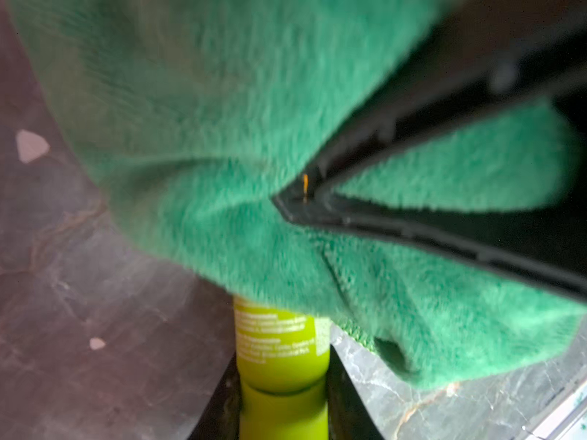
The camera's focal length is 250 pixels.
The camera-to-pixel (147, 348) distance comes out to 8.7 cm.
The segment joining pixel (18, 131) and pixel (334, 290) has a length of 10.5 cm.
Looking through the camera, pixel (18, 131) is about 7.1 cm away.
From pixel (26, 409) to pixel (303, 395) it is 9.3 cm.
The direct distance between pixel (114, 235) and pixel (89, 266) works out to 1.2 cm.
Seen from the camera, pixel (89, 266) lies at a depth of 8.0 cm.
